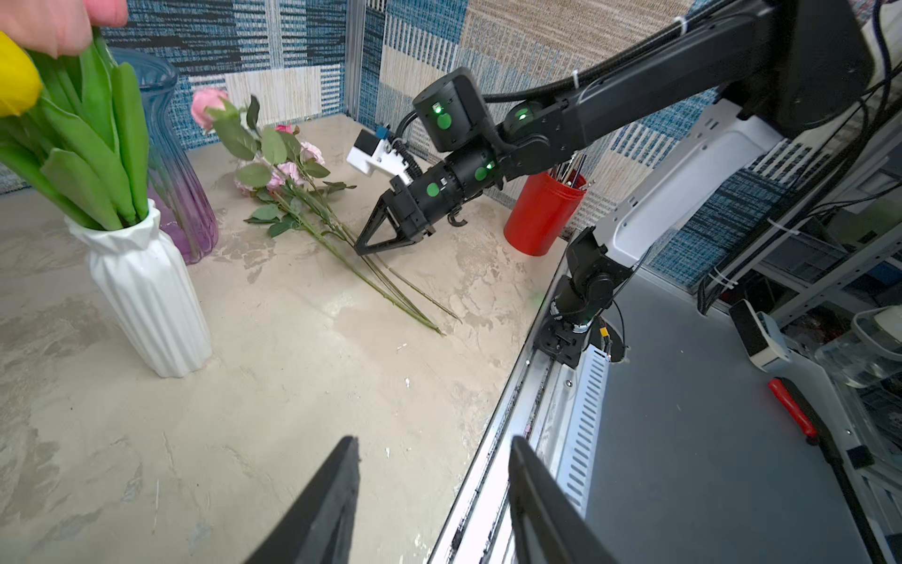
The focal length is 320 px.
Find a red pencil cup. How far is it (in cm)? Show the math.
Position in the image: (546, 206)
Endpoints: (519, 250), (559, 181)
Span in pixels = √((559 − 519)² + (250 − 181)²) = 80 px
Actual span ≈ 14.9 cm
Depth = focal length × actual span ÷ span in pixels = 320 × 14.9 ÷ 80 = 59.6 cm
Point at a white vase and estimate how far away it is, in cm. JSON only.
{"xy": [136, 265], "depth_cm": 24.3}
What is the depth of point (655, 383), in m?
0.504
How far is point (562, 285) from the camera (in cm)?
60.1
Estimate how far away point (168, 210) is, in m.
0.369
